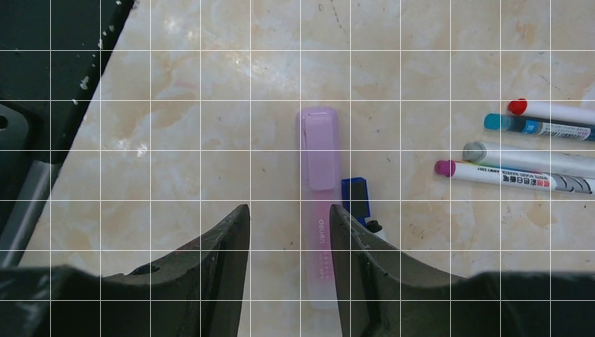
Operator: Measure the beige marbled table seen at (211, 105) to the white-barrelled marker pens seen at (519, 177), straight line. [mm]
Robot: My estimate is 186 mm.
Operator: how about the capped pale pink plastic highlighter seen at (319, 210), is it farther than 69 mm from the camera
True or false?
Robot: true
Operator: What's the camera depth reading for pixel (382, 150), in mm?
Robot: Depth: 183 mm.
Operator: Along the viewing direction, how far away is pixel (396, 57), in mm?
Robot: Roughly 177 mm.
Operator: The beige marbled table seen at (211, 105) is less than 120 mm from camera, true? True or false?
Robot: false
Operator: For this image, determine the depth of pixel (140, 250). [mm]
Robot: Pixel (140, 250) sits about 184 mm away.
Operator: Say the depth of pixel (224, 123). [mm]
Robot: It's 177 mm away.
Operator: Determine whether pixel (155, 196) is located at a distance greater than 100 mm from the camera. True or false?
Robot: true
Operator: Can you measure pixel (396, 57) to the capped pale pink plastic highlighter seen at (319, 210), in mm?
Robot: Around 100 mm, point to point.
